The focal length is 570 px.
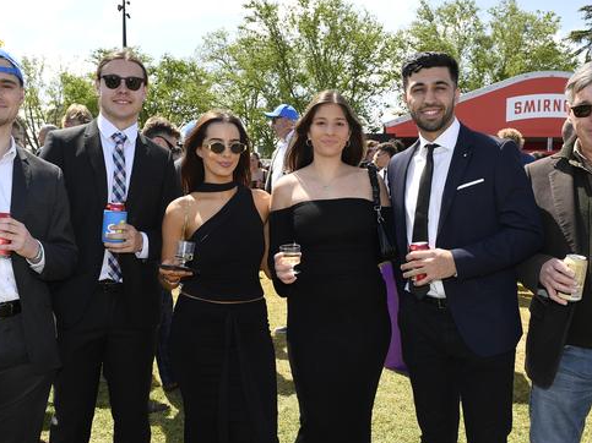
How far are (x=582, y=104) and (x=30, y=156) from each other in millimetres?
2763

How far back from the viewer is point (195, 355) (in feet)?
10.6

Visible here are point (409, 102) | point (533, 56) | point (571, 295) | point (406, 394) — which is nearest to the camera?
point (571, 295)

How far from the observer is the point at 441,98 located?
3.14 m

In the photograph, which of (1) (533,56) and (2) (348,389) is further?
(1) (533,56)

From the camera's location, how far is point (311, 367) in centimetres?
330

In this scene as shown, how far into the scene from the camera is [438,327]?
9.95 feet

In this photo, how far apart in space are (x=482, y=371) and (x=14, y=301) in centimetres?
238

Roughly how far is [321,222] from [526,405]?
3661mm

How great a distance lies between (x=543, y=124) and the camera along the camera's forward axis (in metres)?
22.0

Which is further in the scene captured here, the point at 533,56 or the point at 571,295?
the point at 533,56

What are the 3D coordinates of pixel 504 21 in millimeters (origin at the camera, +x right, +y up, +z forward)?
(17317, 16624, 48654)

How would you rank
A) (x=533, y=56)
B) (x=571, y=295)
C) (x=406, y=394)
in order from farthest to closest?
(x=533, y=56) → (x=406, y=394) → (x=571, y=295)

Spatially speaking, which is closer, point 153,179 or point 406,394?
point 153,179

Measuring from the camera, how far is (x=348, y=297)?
3.27 metres

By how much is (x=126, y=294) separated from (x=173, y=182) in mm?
759

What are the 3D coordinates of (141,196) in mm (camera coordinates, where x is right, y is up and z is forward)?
(-923, 149, 3399)

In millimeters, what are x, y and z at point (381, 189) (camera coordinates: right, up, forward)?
(518, 194, 3473)

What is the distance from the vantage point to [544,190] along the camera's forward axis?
300 centimetres

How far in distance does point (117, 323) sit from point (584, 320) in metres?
2.52

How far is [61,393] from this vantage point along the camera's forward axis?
325 centimetres

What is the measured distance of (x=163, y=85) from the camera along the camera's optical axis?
144ft

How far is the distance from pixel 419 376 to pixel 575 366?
784 millimetres
